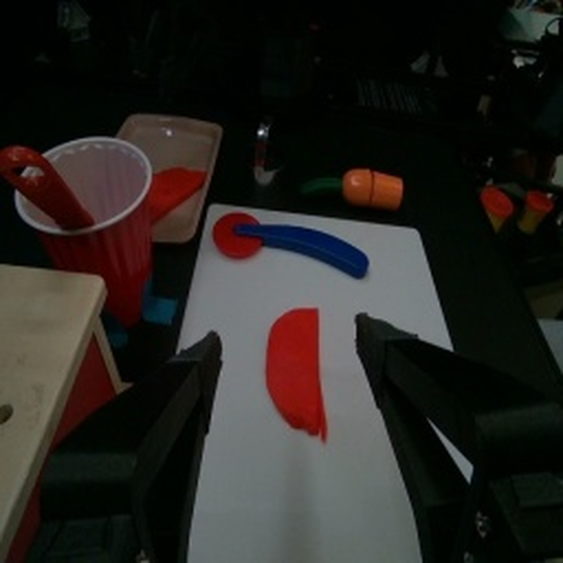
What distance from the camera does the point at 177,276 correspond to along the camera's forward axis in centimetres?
37.6

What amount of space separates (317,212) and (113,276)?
0.850 ft

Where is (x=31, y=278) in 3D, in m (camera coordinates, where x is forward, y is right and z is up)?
(0.217, -0.159, 0.003)

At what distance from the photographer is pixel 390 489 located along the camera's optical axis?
10.95 inches

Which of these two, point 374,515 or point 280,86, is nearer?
point 374,515

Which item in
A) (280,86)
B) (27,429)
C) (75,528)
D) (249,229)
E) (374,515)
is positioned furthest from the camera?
(280,86)

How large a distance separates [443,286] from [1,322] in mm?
407

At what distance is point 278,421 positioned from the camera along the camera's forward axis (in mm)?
301

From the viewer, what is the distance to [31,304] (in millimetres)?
207

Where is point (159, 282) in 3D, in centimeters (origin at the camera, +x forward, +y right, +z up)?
(37.0, -13.2, 0.1)

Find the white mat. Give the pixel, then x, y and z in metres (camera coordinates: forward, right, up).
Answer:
(333, 462), at (0.286, 0.042, -0.112)

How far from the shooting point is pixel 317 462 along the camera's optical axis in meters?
0.285

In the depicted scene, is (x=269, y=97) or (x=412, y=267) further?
(x=269, y=97)

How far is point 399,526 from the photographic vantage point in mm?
264

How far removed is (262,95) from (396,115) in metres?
0.234

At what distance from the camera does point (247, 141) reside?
528mm

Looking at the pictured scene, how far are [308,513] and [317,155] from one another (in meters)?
0.384

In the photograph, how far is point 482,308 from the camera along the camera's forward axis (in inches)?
15.37
